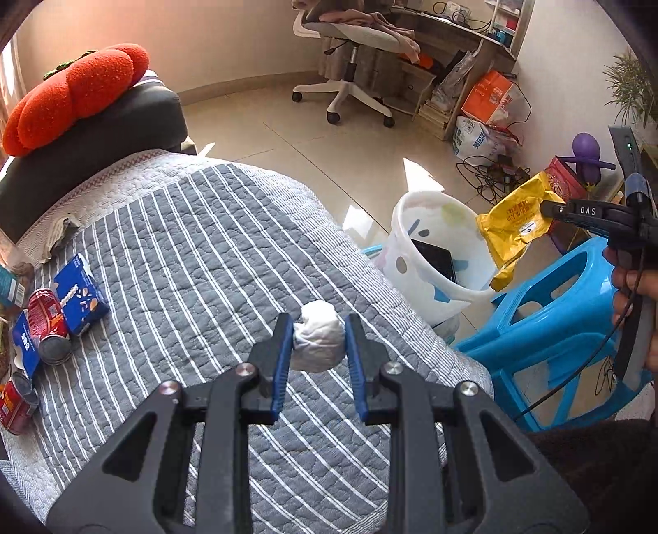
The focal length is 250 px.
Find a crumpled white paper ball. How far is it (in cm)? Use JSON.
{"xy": [317, 341], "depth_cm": 10.6}
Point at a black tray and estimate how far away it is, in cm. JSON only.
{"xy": [437, 258], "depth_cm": 40.0}
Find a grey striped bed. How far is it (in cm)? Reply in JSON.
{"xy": [198, 254], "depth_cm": 27.8}
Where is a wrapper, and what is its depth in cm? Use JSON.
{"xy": [512, 222], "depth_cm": 22.5}
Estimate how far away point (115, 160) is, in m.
0.34
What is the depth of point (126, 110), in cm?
30.6
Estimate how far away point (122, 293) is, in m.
0.23
